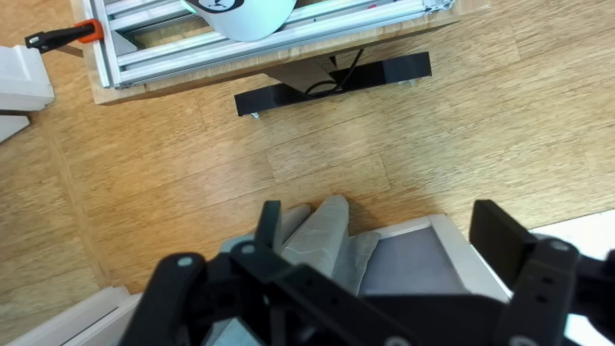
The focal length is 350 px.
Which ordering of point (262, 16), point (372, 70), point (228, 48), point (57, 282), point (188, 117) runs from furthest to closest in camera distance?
1. point (57, 282)
2. point (188, 117)
3. point (372, 70)
4. point (228, 48)
5. point (262, 16)

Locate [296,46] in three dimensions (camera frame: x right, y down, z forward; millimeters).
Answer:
(-16, -157, 431)

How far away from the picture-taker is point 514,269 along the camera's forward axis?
0.13m

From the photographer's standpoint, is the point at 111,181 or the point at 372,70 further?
the point at 111,181

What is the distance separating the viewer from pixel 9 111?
1.26 meters

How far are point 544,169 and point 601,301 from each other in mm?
1045

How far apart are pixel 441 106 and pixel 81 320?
130.7 centimetres

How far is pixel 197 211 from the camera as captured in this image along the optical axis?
4.028 feet

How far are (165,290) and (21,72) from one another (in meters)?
1.51

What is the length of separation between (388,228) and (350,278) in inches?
13.28

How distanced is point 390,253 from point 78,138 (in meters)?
1.17

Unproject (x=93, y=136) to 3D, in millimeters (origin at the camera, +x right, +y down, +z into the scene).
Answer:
(-781, -140, 1274)

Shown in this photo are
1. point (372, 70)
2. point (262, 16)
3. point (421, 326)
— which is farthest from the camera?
point (372, 70)

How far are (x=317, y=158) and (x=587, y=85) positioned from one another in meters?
0.76

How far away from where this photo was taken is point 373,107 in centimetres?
106.9

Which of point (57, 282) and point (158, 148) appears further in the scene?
point (57, 282)

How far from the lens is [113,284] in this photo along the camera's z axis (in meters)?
1.34

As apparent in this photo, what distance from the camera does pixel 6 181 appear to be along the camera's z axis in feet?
4.56

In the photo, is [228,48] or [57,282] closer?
[228,48]

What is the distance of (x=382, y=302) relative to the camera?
0.311ft

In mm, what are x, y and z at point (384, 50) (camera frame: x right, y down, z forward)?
(220, -369, 1041)

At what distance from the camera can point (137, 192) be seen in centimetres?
126.7

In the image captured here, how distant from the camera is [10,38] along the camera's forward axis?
50.63 inches
